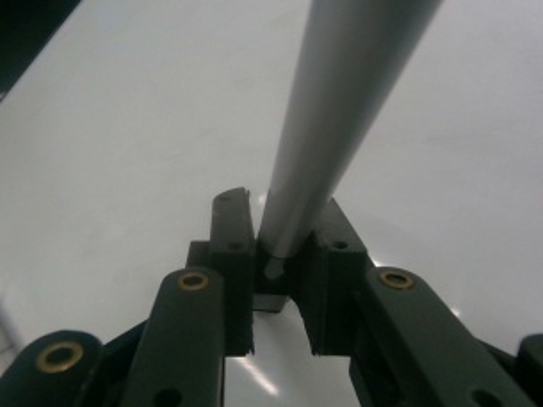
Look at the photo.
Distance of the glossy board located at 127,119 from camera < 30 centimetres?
yes

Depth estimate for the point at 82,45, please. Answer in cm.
21.9 centimetres from the camera.

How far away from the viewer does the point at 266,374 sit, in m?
Around 0.114 metres.

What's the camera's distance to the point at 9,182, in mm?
About 196 millimetres from the camera.

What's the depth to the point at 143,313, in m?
Maybe 0.135 metres.

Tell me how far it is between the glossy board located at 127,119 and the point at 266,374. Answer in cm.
Estimated: 13.0 centimetres.

